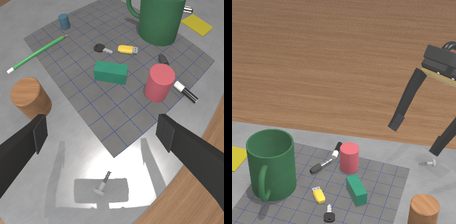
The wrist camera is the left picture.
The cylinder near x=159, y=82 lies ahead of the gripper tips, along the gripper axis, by 0.063 meters.
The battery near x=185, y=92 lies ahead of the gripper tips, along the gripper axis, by 0.088 meters.
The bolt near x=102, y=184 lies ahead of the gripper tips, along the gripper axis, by 0.014 meters.
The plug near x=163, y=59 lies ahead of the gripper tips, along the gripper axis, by 0.133 meters.
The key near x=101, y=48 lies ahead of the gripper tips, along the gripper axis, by 0.178 meters.
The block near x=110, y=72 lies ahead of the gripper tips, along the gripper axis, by 0.110 meters.
